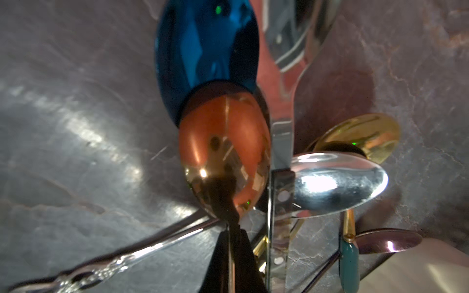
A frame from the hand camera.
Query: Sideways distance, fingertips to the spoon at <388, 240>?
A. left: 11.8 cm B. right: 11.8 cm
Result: B.
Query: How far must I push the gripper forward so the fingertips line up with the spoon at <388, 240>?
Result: 1.8 cm
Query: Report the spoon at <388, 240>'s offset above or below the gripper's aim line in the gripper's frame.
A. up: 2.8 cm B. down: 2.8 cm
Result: B.
